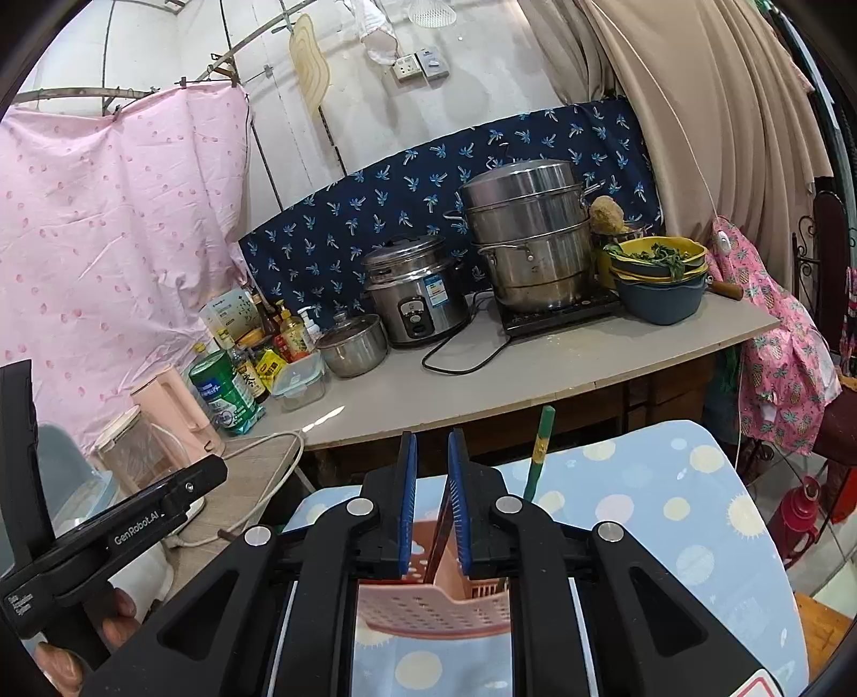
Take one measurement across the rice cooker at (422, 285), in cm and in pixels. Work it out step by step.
Physical size: about 24.0 cm
Endpoints: (375, 309), (457, 268)
Apparent size = sqrt((457 - 375)^2 + (309 - 268)^2) = 92 px
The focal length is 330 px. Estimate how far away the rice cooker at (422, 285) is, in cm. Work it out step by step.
Distance = focal length * physical size / apparent size = 330 * 24.0 / 92 = 86.1 cm
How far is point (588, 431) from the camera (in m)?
0.74
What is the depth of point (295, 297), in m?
1.17
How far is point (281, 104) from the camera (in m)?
0.89
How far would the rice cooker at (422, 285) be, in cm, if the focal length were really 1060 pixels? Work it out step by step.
Distance = focal length * physical size / apparent size = 1060 * 24.0 / 92 = 276.5 cm
